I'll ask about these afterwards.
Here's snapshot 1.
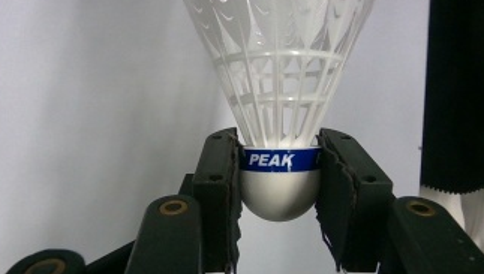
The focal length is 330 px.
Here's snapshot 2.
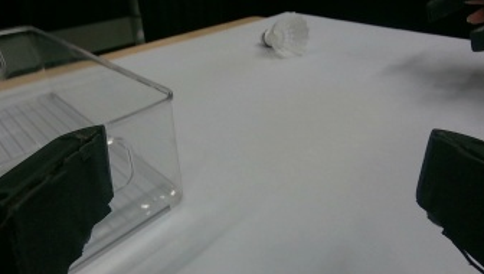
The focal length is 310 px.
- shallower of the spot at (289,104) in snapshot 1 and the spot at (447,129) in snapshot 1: the spot at (289,104) in snapshot 1
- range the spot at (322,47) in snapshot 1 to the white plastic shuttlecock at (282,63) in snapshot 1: 1.0 cm
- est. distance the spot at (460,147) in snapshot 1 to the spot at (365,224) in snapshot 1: 20.8 cm
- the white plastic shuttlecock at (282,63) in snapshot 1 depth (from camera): 7.9 cm
